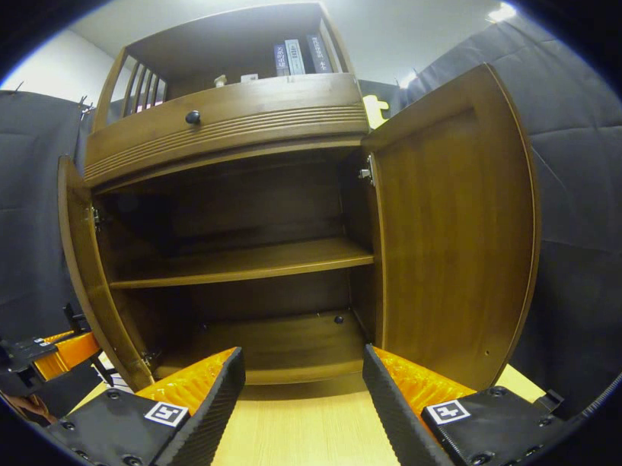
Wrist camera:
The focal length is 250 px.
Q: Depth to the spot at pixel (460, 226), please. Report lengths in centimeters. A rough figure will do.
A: About 18 cm.
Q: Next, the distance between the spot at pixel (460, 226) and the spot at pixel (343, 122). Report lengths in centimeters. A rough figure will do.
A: About 28 cm.
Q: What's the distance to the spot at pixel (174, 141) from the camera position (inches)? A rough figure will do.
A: About 14 in.
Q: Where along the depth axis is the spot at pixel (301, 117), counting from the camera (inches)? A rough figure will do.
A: About 14 in.
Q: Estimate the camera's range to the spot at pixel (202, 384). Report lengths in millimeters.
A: About 88 mm.
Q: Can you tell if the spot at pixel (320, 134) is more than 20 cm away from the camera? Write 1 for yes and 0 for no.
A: 1
